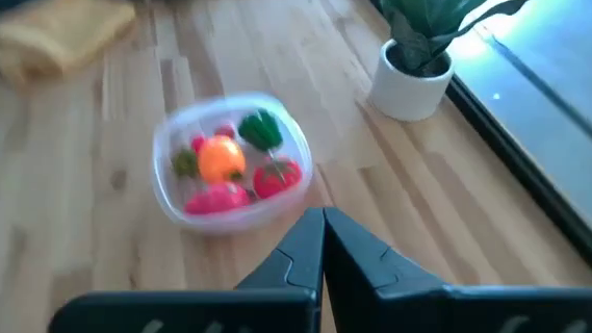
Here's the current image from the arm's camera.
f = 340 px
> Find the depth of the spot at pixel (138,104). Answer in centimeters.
48.6
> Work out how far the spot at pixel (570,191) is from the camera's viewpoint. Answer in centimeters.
43.8
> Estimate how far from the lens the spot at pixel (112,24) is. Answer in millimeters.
573
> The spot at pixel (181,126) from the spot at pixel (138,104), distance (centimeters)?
8.2
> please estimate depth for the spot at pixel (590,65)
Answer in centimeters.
166.3
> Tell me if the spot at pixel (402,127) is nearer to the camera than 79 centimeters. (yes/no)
Yes.
